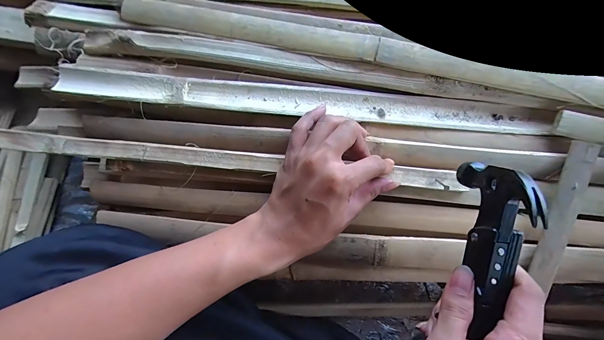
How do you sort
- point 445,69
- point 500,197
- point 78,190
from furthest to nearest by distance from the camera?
point 78,190 → point 445,69 → point 500,197

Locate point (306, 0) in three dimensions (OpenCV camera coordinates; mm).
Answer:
(5, -198, 318)

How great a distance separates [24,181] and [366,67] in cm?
54.9

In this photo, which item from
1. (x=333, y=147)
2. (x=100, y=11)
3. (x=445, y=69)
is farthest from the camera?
(x=100, y=11)

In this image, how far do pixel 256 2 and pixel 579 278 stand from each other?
0.447 m

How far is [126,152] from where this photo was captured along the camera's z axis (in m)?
0.291

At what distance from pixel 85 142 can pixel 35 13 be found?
0.186 metres

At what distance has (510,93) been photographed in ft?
0.876

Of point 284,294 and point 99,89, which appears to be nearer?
point 99,89

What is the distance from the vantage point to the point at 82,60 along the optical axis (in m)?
0.314

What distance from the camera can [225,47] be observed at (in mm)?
295

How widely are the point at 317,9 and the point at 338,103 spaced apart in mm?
115

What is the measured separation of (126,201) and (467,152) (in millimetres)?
374

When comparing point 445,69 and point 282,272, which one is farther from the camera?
point 282,272

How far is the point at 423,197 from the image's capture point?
27.5cm

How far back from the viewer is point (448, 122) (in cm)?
27.8

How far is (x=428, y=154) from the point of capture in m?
0.275

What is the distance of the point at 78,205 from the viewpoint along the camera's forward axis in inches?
17.27

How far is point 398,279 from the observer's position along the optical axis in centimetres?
29.1

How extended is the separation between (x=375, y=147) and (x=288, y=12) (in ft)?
0.589

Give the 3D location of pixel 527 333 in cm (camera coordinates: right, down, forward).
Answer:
(14.0, 10.1, 16.9)

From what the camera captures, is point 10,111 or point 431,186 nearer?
point 431,186

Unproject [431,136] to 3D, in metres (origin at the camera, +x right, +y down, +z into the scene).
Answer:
(0.133, -0.034, 0.280)
